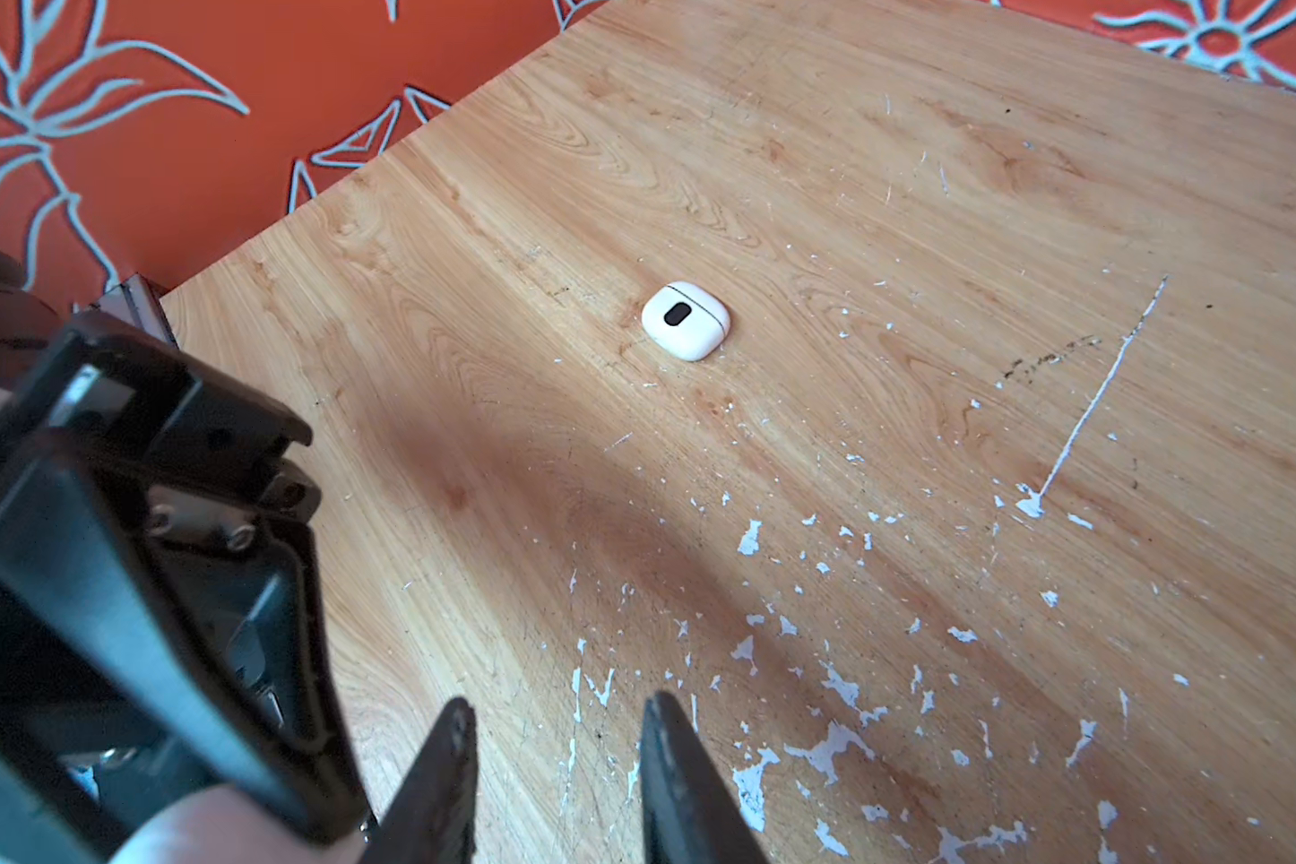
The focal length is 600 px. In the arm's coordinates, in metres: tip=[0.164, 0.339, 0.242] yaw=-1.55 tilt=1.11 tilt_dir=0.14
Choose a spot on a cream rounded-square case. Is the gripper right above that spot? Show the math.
Cream rounded-square case: at (686, 319)
Spot straight below the gripper: (670, 804)
Gap right in the image ≈ 0.039 m
Gap up in the image ≈ 0.241 m
Image right, in the arm's axes = (cos(yaw), sin(yaw)) = (cos(-1.55), sin(-1.55)) = (0.021, -1.000)
Image up, in the arm's axes = (-sin(yaw), cos(yaw)) = (1.000, 0.021)
Move = gap right × image right + gap up × image up = 0.039 × (0.021, -1.000) + 0.241 × (1.000, 0.021) = (0.242, -0.034) m
New position = tip + move = (0.164, 0.339) + (0.242, -0.034) = (0.406, 0.305) m
Length of the move = √(0.242² + (-0.034)²) = 0.244 m
Lined up (within 0.02 m)? 0.244 ≥ 0.02, so no
